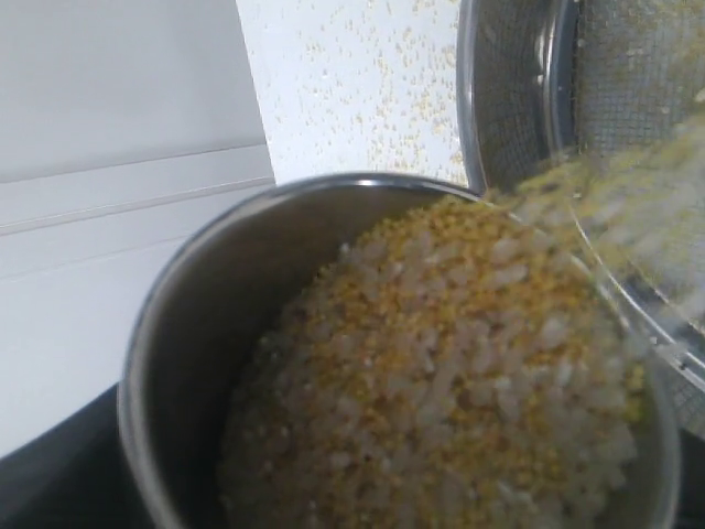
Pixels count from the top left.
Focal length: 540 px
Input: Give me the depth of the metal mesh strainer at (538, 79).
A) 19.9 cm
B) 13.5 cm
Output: A) 19.9 cm
